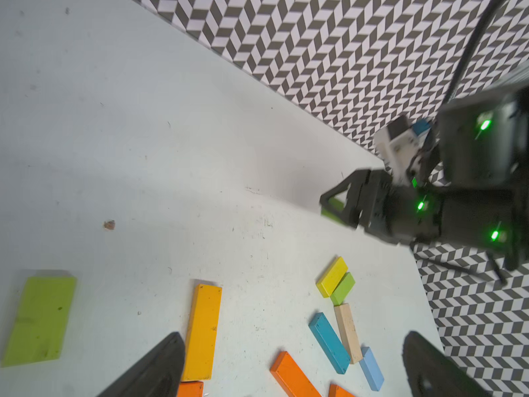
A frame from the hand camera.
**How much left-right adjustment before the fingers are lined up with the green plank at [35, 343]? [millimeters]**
193 mm left

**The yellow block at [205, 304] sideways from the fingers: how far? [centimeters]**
8.8 cm left

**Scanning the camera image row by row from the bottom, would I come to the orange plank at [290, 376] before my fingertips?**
Yes

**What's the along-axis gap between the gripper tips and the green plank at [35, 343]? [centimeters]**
4.9 cm

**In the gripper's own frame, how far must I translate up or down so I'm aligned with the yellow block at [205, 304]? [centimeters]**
12.0 cm down

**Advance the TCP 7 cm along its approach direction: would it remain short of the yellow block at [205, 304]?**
Yes

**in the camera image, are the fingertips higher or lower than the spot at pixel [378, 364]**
Higher

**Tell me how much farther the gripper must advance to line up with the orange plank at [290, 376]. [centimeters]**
10.8 cm

